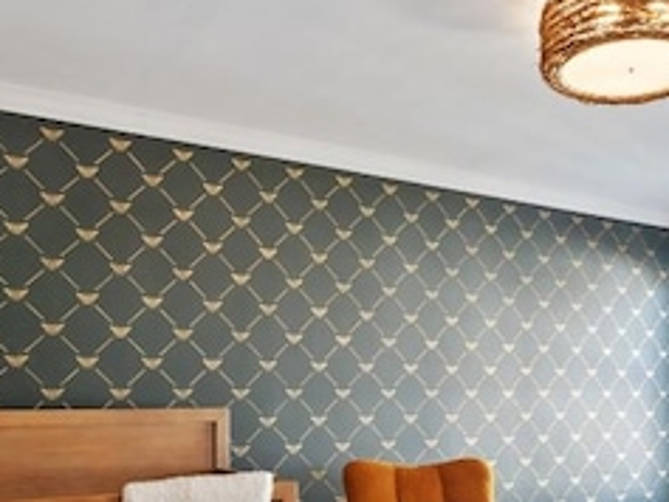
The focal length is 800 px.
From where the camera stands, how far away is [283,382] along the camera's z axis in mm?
3500

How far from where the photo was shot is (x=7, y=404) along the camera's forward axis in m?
3.01

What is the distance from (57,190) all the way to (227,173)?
2.22ft

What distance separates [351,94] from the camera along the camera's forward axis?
3.12 m

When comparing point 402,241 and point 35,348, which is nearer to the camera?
point 35,348

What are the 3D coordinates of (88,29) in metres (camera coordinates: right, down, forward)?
(-0.73, -0.65, 2.69)

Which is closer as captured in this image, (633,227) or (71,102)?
(71,102)

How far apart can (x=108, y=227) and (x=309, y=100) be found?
925 millimetres

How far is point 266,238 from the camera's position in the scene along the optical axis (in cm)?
358

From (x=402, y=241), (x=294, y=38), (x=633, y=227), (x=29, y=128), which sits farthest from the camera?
(x=633, y=227)

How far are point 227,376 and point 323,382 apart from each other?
0.44 m

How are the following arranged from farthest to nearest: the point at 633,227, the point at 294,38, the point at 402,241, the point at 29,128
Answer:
the point at 633,227, the point at 402,241, the point at 29,128, the point at 294,38

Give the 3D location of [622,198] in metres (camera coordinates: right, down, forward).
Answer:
(1.65, -0.28, 4.51)

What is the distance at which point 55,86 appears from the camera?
317 cm

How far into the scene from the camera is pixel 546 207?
4.36m

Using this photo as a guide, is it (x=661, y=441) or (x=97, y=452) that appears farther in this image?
(x=661, y=441)

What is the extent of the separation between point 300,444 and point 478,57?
177 centimetres

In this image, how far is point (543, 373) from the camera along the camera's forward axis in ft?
13.7

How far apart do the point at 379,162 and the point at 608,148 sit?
1051 mm

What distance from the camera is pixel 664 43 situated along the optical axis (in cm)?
214

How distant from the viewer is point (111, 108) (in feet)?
10.9

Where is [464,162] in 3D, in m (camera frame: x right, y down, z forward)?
(0.65, -0.41, 3.94)

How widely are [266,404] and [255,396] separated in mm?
62
